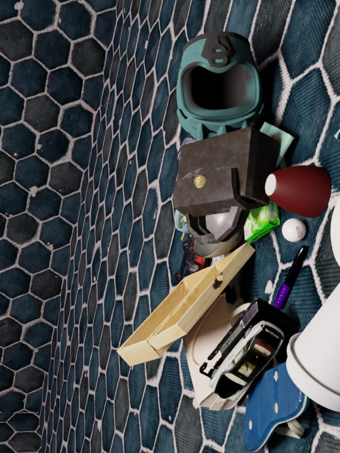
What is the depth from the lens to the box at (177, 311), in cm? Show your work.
Edges: (243, 244), (131, 365)
Physical size across the line of sight ≈ 33.2 cm
Apparent size = sqrt((243 - 131)^2 + (365 - 244)^2) = 165 px
Focal length ≈ 580 px
Depth = focal length * physical size / apparent size = 580 * 33.2 / 165 = 116.7 cm
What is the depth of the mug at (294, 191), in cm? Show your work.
Edges: (264, 190), (331, 190)
Physical size across the line of sight ≈ 11.1 cm
Apparent size = 331 - 264 = 67 px
Depth = focal length * physical size / apparent size = 580 * 11.1 / 67 = 96.1 cm
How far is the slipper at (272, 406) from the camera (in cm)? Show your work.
Edges: (245, 445), (305, 395)
Physical size across the line of sight ≈ 12.7 cm
Apparent size = sqrt((305 - 245)^2 + (445 - 395)^2) = 78 px
Depth = focal length * physical size / apparent size = 580 * 12.7 / 78 = 94.4 cm
